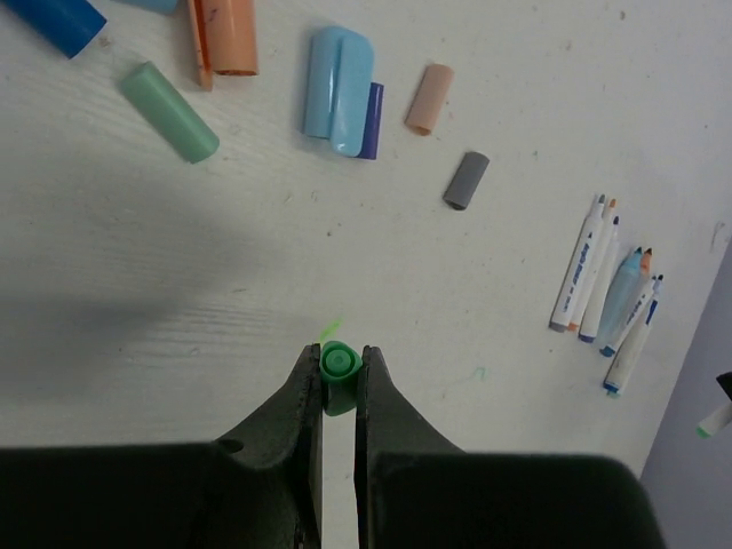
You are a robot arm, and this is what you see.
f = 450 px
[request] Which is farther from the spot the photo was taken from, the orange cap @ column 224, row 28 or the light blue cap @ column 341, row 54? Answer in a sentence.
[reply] When the orange cap @ column 224, row 28 and the light blue cap @ column 341, row 54 are compared by camera distance, the farther is the light blue cap.
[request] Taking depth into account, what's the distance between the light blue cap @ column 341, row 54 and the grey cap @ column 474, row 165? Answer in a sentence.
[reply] Measured point to point, the light blue cap @ column 341, row 54 and the grey cap @ column 474, row 165 are 10.1 cm apart.
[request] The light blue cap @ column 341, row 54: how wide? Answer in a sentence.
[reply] Width-wise, the light blue cap @ column 341, row 54 comes in at 2.2 cm.
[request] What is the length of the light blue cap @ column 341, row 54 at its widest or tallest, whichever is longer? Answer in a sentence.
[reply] A ruler laid along the light blue cap @ column 341, row 54 would read about 4.2 cm.
